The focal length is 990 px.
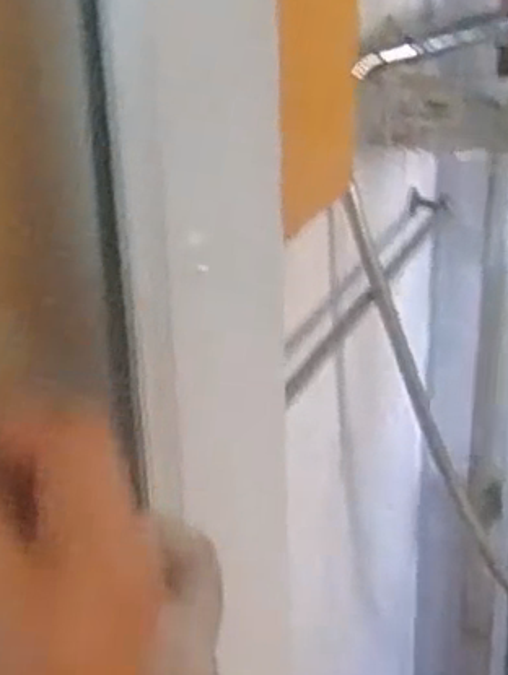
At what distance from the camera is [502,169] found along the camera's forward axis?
0.929 meters

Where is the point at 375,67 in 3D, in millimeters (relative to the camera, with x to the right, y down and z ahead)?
(90, -202, 719)

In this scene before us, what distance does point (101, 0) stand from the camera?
32.3cm

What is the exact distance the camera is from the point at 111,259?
36.5 cm

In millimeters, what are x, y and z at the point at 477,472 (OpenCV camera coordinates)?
(251, 149, 1118)

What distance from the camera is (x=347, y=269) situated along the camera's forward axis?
809mm

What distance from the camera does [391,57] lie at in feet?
2.382

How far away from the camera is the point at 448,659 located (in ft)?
4.142

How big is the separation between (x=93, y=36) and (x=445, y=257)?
2.548 ft

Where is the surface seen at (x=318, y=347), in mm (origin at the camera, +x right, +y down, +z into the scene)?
(48, 6, 733)

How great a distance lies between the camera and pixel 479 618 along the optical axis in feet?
3.931

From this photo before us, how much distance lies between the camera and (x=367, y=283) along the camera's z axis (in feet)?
2.572

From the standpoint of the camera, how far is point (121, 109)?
13.32 inches

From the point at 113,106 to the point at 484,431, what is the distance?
0.833 metres
